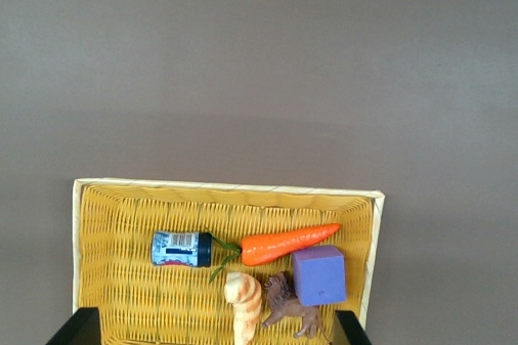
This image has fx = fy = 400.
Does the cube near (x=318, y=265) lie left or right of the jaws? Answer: Right
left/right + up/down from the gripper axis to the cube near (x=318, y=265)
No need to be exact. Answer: 11cm to the right, then 10cm down
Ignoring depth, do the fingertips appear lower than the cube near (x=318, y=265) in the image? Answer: Yes
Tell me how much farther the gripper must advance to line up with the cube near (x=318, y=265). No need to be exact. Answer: About 34cm
